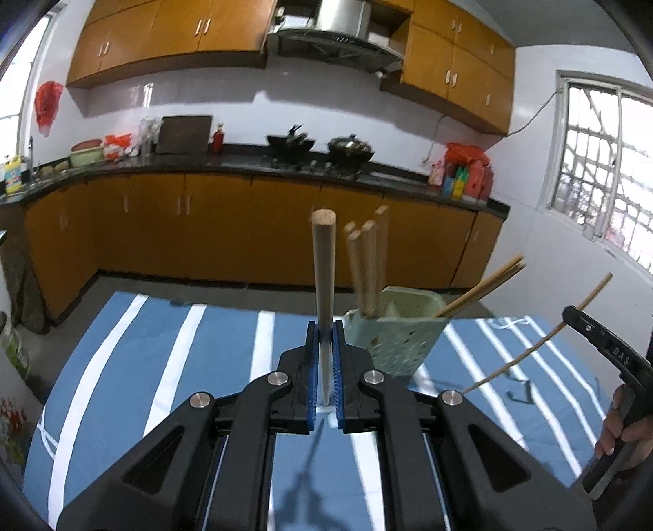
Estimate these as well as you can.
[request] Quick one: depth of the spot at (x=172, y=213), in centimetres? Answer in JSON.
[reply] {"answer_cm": 121}
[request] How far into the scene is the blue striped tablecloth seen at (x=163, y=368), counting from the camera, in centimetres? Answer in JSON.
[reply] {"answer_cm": 29}
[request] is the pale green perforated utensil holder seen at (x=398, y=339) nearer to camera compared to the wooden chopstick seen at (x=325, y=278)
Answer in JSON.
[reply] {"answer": false}
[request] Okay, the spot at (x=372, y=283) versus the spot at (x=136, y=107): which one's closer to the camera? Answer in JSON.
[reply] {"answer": "spot at (x=372, y=283)"}
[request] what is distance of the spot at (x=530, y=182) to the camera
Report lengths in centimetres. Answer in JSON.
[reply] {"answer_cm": 138}
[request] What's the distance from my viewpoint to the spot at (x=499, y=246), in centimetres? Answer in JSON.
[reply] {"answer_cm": 174}
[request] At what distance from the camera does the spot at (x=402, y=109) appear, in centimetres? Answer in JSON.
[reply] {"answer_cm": 168}
